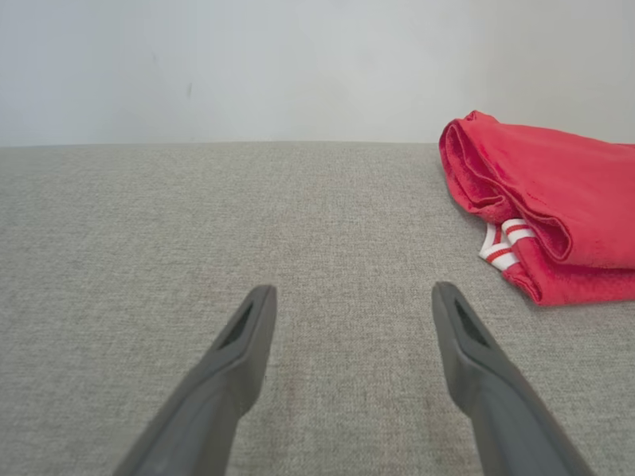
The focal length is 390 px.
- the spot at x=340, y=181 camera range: 26.9 cm
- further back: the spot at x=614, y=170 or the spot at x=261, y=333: the spot at x=614, y=170
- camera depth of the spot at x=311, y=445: 11.6 cm
